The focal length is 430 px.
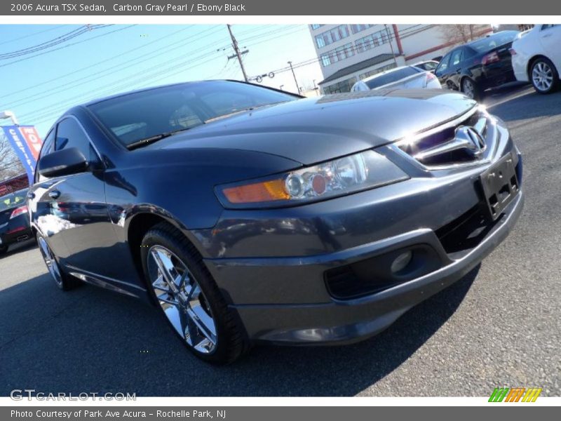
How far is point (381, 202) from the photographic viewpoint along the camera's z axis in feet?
5.39

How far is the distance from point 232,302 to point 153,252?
26.1 inches

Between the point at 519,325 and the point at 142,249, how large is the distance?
6.18ft

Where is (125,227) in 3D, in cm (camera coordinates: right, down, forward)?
(-84, 9, 237)

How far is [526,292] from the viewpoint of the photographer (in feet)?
6.98

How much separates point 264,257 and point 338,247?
11.8 inches

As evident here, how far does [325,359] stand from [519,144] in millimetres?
3995

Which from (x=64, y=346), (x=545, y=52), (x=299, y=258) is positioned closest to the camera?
(x=299, y=258)

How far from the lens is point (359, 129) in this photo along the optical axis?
6.09 feet

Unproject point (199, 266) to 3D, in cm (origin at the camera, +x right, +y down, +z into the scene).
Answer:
(-36, 25, 195)

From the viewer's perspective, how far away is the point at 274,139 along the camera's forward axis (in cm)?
186

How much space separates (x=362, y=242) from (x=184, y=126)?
5.21ft

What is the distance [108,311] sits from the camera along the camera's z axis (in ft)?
11.4

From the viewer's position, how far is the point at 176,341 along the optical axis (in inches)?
104

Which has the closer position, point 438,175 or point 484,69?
point 438,175

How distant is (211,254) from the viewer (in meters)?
1.84

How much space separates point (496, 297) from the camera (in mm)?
2158

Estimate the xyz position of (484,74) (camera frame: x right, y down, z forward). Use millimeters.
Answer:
(4167, -2776, 8891)

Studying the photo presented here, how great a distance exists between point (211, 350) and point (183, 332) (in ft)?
0.97

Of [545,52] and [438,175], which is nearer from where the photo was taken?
[438,175]

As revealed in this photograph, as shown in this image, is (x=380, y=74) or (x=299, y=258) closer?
(x=299, y=258)

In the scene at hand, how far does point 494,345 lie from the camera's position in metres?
1.83

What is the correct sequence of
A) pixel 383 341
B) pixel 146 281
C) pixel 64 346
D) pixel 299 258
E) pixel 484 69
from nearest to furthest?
pixel 299 258, pixel 383 341, pixel 146 281, pixel 64 346, pixel 484 69
